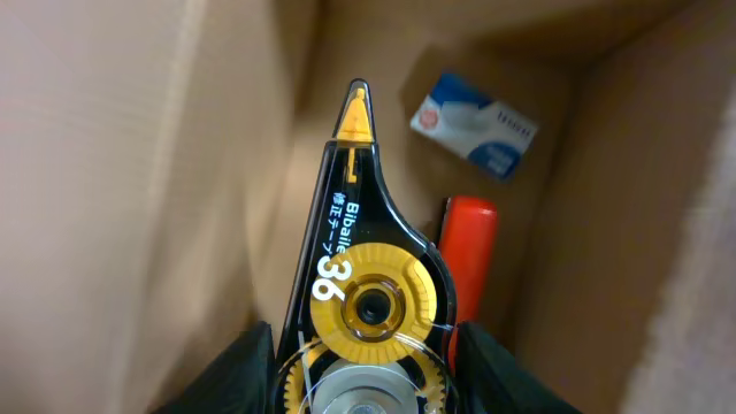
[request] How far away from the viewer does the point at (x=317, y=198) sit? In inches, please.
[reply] 3.2 inches
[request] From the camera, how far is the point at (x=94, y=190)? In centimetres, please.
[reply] 10.6 centimetres
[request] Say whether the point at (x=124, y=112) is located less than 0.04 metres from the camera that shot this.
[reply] no
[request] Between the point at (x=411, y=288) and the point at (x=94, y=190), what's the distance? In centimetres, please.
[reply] 9.4 centimetres
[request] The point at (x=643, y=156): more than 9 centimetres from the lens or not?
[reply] yes
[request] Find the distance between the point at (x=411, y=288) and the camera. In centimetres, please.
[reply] 7.8 centimetres
